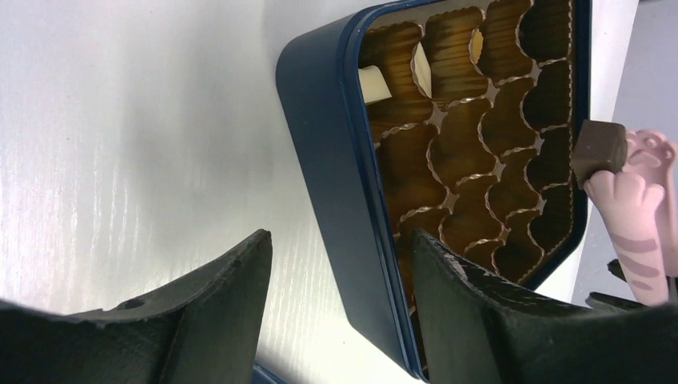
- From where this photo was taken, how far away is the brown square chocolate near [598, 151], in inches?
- around 6.4 in
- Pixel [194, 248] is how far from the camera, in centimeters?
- around 15.4 cm
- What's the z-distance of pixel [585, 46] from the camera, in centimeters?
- around 21.1 cm
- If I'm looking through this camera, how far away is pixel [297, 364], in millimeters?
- around 198 mm
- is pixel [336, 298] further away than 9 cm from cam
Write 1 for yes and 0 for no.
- 1
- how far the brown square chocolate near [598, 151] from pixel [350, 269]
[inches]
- around 5.2 in
